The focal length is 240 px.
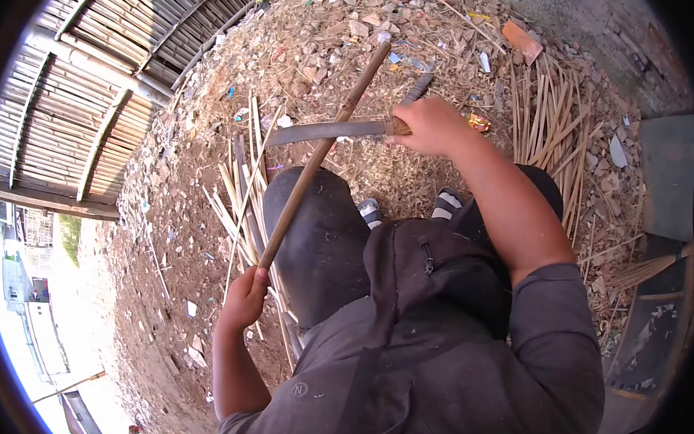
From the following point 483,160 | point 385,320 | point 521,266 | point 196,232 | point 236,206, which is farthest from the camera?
point 196,232

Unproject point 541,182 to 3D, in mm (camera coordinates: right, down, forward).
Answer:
(314, -55, 288)

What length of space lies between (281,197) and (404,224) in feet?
0.709

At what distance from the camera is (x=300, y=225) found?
15.81 inches

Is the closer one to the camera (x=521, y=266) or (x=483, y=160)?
(x=521, y=266)

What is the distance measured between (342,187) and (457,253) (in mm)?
250

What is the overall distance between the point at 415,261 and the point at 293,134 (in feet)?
0.985

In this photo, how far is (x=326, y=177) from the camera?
1.422 ft

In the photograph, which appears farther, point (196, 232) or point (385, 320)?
point (196, 232)

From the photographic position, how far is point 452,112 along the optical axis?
310mm

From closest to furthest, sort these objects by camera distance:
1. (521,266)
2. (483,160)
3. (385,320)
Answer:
(385,320)
(521,266)
(483,160)

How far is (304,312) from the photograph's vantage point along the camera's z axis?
0.428 m

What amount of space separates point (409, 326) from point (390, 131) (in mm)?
300

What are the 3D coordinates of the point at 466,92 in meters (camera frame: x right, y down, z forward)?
(0.460, -0.478, 0.746)

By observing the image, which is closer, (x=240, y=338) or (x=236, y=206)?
(x=240, y=338)

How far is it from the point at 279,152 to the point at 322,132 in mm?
553

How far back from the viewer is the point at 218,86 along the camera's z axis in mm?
1025

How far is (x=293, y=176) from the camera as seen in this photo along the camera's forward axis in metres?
0.418

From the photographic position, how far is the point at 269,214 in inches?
16.72

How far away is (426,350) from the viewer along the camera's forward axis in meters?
0.238

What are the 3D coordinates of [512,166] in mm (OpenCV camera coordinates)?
(226, -69, 264)

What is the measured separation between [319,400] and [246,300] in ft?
0.703

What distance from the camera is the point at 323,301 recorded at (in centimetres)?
41.3
